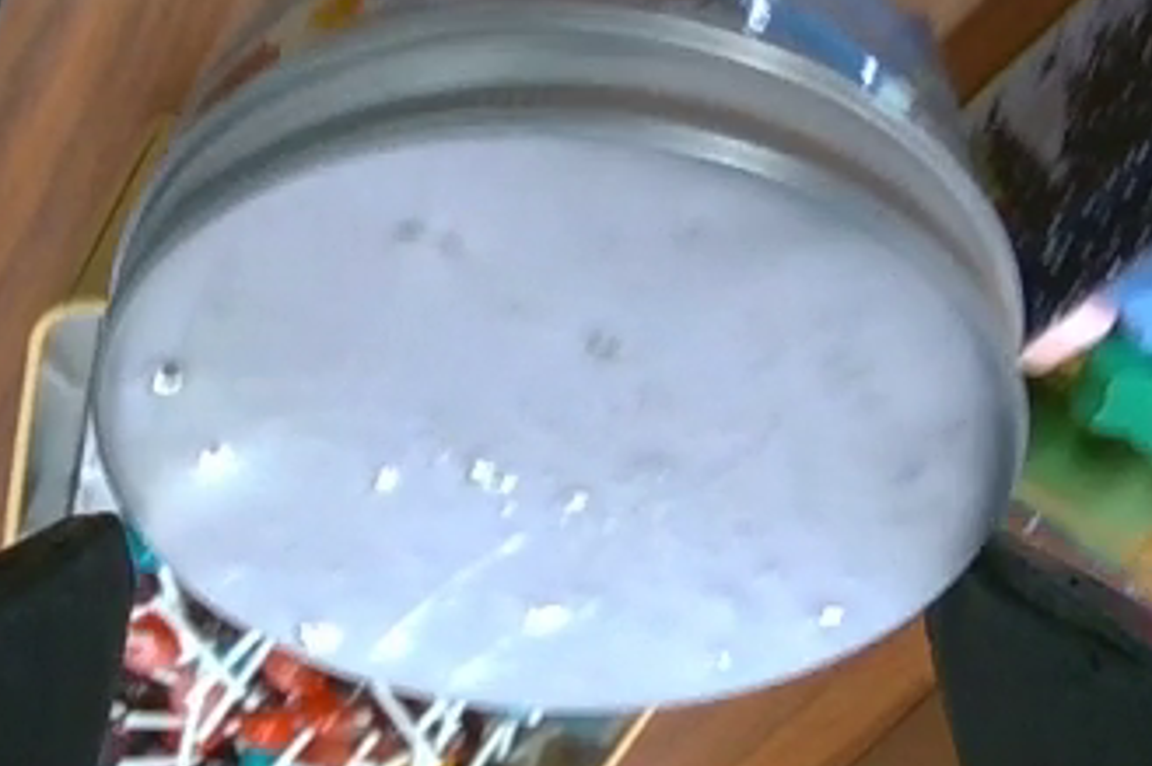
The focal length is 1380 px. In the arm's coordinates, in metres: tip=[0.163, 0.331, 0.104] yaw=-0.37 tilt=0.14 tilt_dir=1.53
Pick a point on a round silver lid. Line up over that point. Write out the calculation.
Round silver lid: pixel (554, 403)
Going straight down, the gripper lands at: (519, 537)
Offset right in the picture: about 0.004 m
Offset up in the picture: about 0.033 m
Picture right, in the arm's axes = (cos(yaw), sin(yaw)) = (cos(-0.37), sin(-0.37)) = (0.932, -0.362)
Picture up, in the arm's axes = (-sin(yaw), cos(yaw)) = (0.362, 0.932)
Move = offset right * picture right + offset up * picture up = 0.004 * (0.932, -0.362) + 0.033 * (0.362, 0.932) = (0.016, 0.029) m
New position = tip + move = (0.163, 0.331) + (0.016, 0.029) = (0.179, 0.360) m
Length of the move = sqrt(0.016^2 + 0.029^2) = 0.033 m
Lined up before the move (within 0.02 m)? 0.033 >= 0.02, so no
